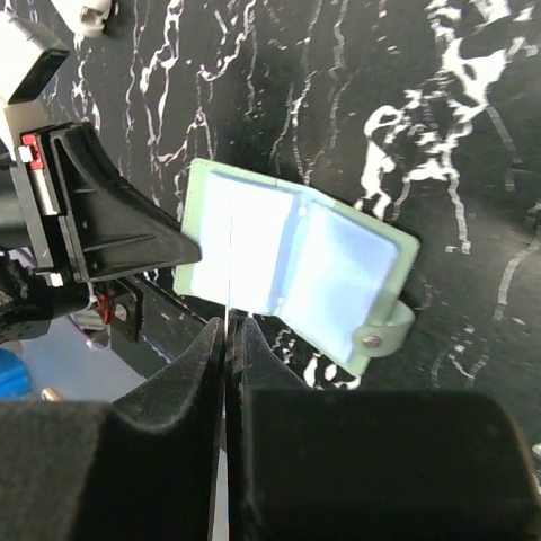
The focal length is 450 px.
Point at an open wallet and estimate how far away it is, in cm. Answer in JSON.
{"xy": [309, 265], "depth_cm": 29.6}
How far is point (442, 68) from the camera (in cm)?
21.6
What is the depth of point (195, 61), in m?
0.32
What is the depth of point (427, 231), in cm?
24.3
